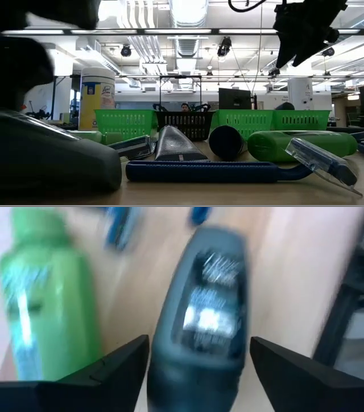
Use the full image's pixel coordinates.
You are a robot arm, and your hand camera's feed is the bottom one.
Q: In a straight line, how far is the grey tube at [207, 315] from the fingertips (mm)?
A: 26mm
